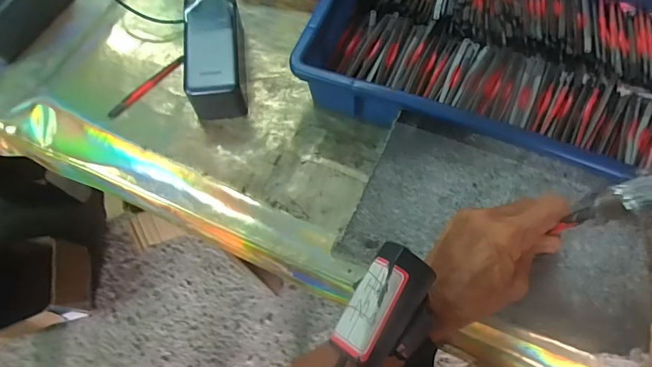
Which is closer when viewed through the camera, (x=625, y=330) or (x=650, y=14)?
(x=625, y=330)

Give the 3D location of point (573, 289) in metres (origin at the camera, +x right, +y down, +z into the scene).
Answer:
(0.195, 0.083, 0.327)

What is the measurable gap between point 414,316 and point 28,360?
91.7 cm

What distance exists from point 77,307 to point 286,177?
26.28 inches

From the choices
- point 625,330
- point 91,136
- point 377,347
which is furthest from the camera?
point 91,136

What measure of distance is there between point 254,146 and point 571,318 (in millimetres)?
324

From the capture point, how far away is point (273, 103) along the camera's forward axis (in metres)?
0.470

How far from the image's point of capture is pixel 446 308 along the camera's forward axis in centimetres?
27.2

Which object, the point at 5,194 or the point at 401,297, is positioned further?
the point at 5,194

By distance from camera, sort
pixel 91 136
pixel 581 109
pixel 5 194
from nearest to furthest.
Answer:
pixel 581 109
pixel 91 136
pixel 5 194

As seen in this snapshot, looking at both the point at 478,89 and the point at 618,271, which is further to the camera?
the point at 478,89

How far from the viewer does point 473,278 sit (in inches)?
10.45

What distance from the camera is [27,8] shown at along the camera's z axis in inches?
20.19

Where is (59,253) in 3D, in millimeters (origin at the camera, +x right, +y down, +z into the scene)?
(-496, 130, 822)

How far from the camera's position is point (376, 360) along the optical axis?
0.775 ft

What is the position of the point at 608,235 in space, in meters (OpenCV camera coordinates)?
(0.233, 0.043, 0.343)

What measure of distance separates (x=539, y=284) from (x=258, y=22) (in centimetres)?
41.2

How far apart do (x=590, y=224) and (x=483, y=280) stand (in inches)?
5.84

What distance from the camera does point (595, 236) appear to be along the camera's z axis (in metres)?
0.342

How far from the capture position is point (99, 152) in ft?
1.521

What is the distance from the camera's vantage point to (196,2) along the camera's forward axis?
458mm

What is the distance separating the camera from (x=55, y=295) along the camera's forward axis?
2.588ft

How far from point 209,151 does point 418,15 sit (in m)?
0.269
